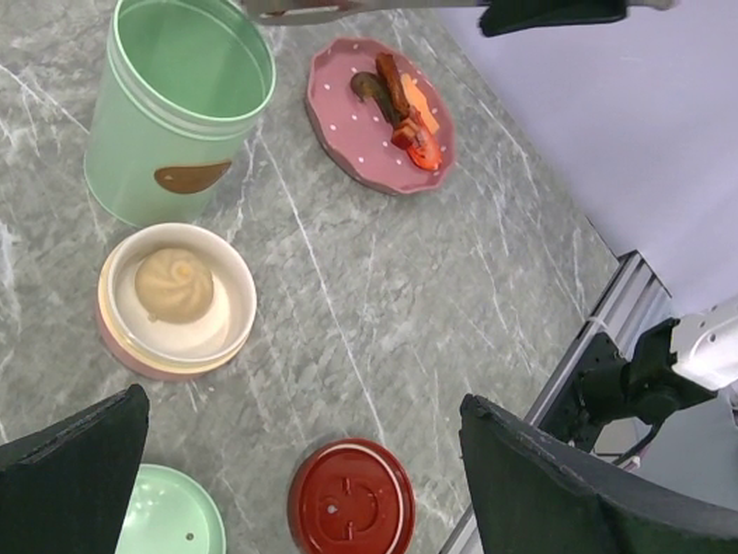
How far must the arm move sideways so the gripper is aligned with the green lid at <171, 547>? Reply in plain English.
The off-center distance of the green lid at <171, 547> from the gripper centerline is 101 mm left.
Along the gripper's axis, how far is the green lid at <171, 547> ahead of the jaws? Reply in plain English.
The axial distance from the jaws to the green lid at <171, 547> is 49 mm.
From the tips of the fingers, how far forward along the approach axis is the red lid at <351, 505>? Reply in plain English.
Along the tool axis, the red lid at <351, 505> sits beyond the tool tip by 110 mm.
Given the gripper's current pointing direction, how far ahead of the fingertips is the tall green container at <190, 66>? Reply in plain English.
Along the tool axis, the tall green container at <190, 66> sits beyond the tool tip by 336 mm.
Is the red lid at <351, 505> leftwards compared to the claw? Return a boolean.
False
Must the end effector translate rightward to align with the tall green container at <190, 66>? Return a boolean.
False
